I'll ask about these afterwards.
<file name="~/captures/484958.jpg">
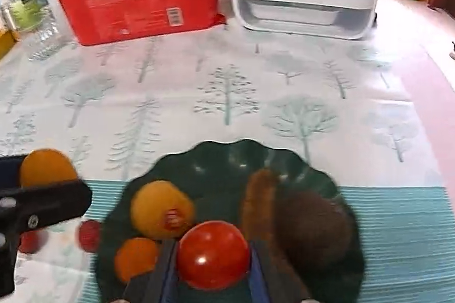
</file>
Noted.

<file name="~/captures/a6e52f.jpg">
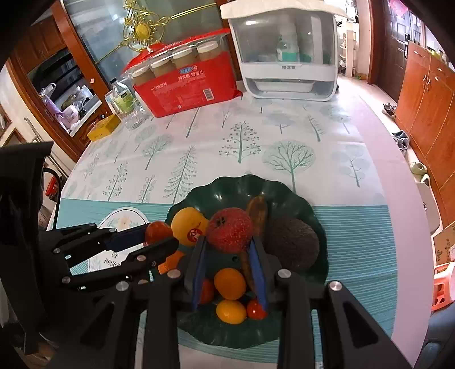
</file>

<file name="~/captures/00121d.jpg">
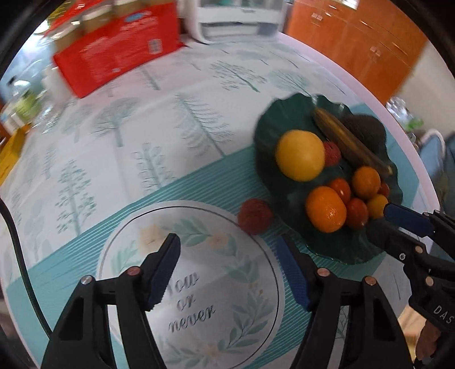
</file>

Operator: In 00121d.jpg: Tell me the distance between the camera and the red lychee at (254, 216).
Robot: 5.9 inches from the camera.
